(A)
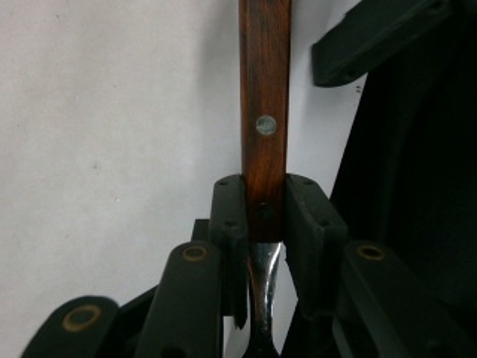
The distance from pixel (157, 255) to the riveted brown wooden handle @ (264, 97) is 0.07m.
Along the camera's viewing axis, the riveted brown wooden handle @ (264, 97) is 0.08m out.
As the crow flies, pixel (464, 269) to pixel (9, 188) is 0.21m.
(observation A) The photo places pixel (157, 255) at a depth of 0.12m.
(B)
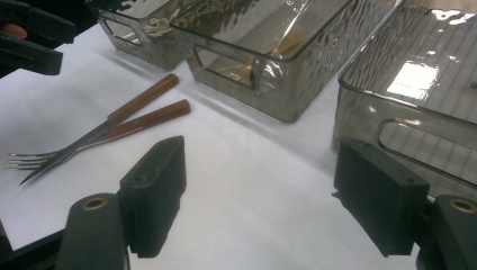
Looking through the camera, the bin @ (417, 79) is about 0.24m away.
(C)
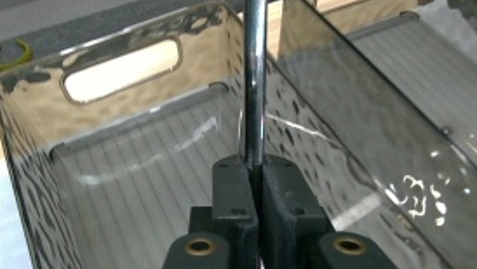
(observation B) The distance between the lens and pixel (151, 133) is 0.27m.
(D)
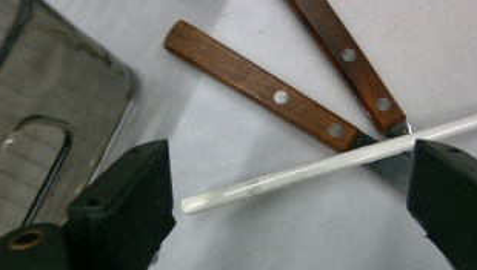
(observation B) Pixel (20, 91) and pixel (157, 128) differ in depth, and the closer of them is pixel (157, 128).
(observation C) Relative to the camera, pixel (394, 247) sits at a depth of 0.23m.
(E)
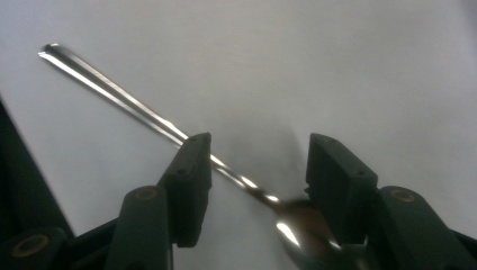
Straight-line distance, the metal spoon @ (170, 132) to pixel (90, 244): 0.07m.
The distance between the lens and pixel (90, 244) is 0.06m.
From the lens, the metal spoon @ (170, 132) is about 0.12m away.
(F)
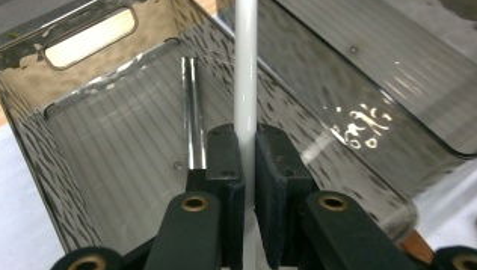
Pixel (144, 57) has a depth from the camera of 0.32m.
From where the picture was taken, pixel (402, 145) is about 0.21m away.
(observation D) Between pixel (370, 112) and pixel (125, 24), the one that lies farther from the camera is pixel (125, 24).
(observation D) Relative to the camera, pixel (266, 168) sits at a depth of 0.15m.
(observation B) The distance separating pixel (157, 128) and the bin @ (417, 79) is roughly 0.28m.
